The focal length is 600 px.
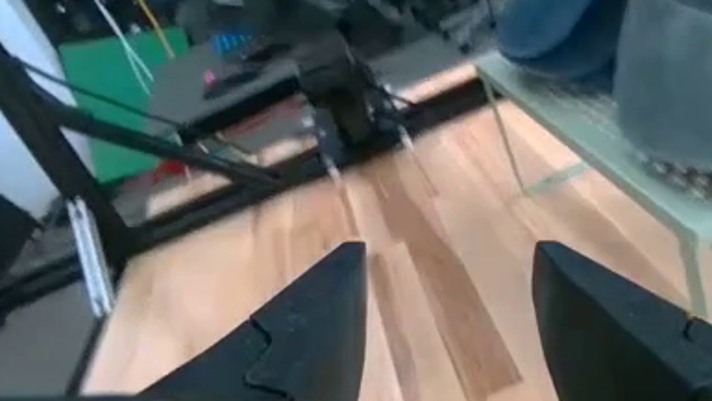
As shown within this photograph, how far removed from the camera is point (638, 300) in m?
0.078

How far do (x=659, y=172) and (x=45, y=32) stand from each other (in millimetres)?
4009

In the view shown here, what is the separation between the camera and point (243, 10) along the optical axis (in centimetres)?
44.6

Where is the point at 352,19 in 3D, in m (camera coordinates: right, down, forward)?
(-0.002, -0.144, 0.471)

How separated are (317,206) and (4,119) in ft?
1.259

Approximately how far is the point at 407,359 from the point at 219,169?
1.403ft

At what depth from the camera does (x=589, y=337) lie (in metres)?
0.080

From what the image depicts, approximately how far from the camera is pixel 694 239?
10.65 inches

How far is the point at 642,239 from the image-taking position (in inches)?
19.33

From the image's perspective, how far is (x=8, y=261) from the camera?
10.820 ft

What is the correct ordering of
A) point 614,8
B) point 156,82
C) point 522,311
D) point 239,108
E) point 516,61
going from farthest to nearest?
point 156,82
point 239,108
point 522,311
point 516,61
point 614,8

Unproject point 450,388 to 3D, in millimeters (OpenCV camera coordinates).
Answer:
(71, 139, 449)

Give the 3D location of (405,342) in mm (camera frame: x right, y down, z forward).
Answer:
(43, 118, 508)

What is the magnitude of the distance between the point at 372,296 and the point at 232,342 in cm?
51.0

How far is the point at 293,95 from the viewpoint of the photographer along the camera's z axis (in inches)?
44.93

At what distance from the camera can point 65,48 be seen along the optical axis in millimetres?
3617

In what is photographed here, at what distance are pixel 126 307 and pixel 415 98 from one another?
1.628ft

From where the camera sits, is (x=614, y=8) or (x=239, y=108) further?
(x=239, y=108)

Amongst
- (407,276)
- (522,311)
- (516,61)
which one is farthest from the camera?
(407,276)

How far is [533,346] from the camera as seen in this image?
449 mm

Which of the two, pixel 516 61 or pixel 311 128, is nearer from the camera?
pixel 516 61

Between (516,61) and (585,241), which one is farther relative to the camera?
(585,241)

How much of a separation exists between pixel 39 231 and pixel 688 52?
383.0 centimetres
